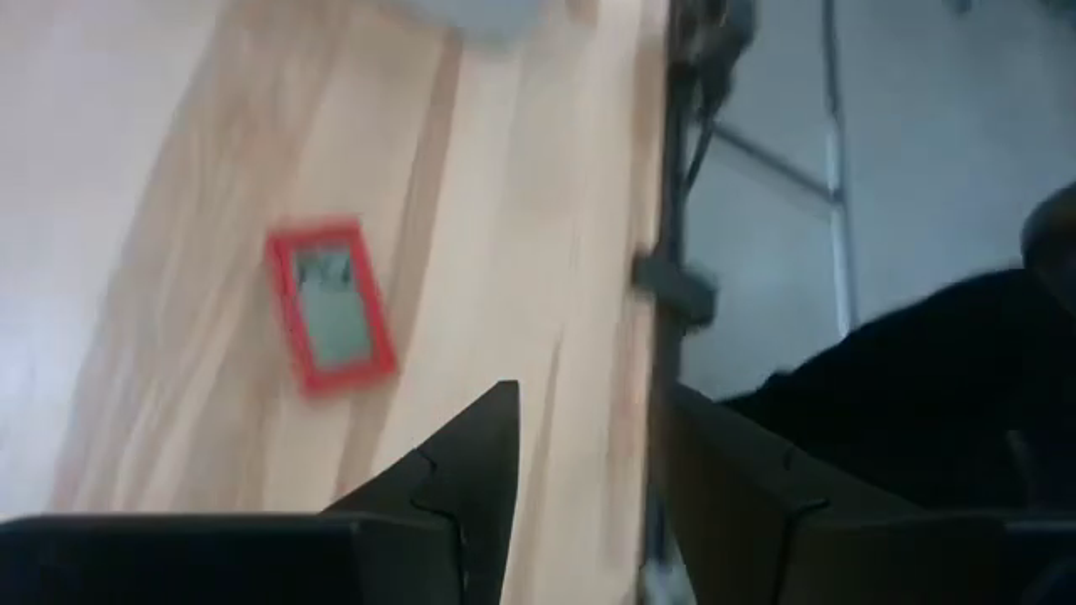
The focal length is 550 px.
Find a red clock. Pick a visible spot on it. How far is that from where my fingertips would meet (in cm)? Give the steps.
Where the fingertips would meet: pixel (592, 403), depth ~ 11.0 cm
Red clock: pixel (315, 252), depth ~ 20.6 cm
Forward = object depth - fingertip depth = 20.6 - 11.0 = 9.6 cm
Right of the fingertips ~ -9.6 cm
Down from the fingertips ~ -4.0 cm
Total distance = sqrt(forward**2 + right**2 + down**2) = sqrt(9.6**2 + (-9.6)**2 + (-4.0)**2) = 14.2 cm
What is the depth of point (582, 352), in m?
0.271
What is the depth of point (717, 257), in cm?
164.7
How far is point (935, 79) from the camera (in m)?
2.784
